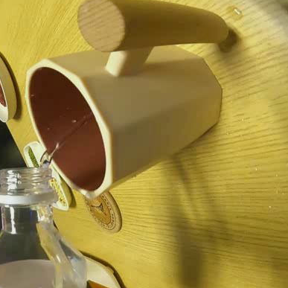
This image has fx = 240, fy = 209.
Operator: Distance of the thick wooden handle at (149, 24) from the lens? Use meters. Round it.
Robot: The camera is 0.08 m from the thick wooden handle at (149, 24).
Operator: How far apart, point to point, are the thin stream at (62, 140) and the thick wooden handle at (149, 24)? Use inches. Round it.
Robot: Best guess: 4 in.
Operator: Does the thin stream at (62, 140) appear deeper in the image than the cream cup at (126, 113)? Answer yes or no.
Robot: Yes
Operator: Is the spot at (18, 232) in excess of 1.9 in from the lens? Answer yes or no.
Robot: Yes
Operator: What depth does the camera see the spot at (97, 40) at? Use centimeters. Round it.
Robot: Its depth is about 8 cm.
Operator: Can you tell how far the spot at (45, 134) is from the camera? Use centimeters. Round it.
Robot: 15 cm from the camera.
